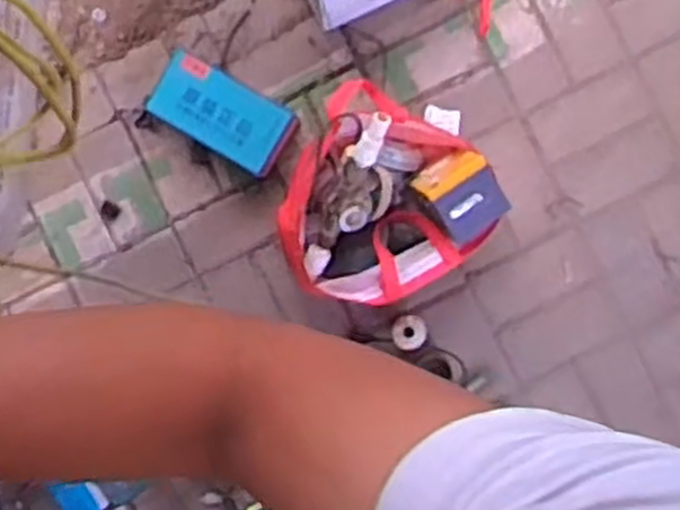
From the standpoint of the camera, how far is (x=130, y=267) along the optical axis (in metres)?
1.48

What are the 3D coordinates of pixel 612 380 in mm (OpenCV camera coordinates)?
(441, 203, 1466)

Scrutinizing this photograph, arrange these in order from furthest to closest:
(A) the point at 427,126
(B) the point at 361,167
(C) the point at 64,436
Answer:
1. (A) the point at 427,126
2. (B) the point at 361,167
3. (C) the point at 64,436

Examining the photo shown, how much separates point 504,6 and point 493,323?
0.51m

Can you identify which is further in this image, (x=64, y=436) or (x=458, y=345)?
(x=458, y=345)

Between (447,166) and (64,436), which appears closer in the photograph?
(64,436)

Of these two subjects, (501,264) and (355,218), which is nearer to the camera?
(355,218)

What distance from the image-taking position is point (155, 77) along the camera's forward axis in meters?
1.46

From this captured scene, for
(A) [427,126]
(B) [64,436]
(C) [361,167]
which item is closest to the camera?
(B) [64,436]

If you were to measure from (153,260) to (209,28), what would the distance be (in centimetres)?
39.1

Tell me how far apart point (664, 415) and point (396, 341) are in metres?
0.45

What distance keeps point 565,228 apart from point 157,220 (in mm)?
669

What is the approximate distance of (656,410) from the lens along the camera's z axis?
1.46 meters

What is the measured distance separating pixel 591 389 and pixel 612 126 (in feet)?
1.40

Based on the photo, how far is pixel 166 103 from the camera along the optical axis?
1421mm

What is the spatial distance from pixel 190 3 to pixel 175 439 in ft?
3.99

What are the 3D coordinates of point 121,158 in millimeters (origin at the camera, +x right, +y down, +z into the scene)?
(-360, -159, 1461)

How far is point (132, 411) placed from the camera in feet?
1.29

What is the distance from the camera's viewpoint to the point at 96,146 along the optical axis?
1.46m

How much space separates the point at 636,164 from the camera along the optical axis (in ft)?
4.82

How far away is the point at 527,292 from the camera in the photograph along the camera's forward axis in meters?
1.48

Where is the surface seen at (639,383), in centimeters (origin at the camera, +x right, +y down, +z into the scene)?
(48.3, 20.7, 146.5)

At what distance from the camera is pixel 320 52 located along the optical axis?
1474 mm
